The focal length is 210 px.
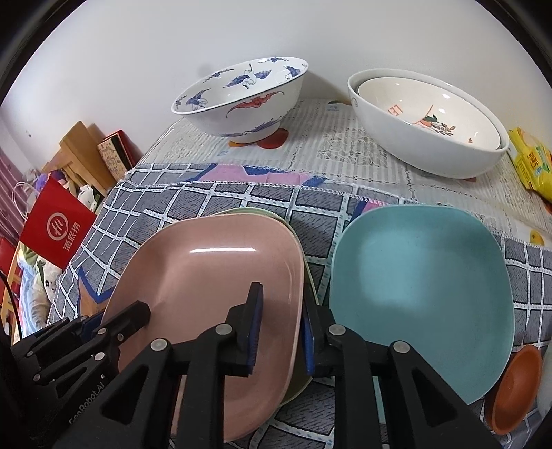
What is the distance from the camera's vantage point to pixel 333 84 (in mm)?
266

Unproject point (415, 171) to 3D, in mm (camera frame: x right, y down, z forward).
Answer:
(142, -67, 184)

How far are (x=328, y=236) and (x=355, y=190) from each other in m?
0.049

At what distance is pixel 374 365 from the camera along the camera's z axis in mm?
62

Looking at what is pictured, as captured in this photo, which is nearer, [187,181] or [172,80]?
[187,181]

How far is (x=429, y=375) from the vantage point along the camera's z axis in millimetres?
47

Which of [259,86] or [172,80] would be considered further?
[172,80]

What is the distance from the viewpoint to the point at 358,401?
4.3cm

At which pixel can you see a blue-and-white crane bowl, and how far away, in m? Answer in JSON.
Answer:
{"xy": [242, 100], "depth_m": 0.167}

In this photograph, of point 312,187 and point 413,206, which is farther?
point 312,187

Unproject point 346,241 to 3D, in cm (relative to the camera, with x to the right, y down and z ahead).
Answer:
(4.3, 0.4, 13.3)

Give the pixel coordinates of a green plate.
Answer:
(257, 211)

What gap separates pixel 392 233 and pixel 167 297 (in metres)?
0.179

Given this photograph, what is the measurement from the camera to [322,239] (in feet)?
0.512

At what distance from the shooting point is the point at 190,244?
16.2 cm

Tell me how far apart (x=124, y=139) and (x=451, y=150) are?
0.768m

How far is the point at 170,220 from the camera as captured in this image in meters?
0.196

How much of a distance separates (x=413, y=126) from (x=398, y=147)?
0.115ft

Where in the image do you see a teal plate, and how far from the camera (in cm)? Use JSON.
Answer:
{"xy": [421, 276], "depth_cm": 13.1}

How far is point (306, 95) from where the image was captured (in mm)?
294

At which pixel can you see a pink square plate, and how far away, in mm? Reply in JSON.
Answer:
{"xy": [214, 276], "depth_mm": 148}

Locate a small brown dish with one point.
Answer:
[518,390]
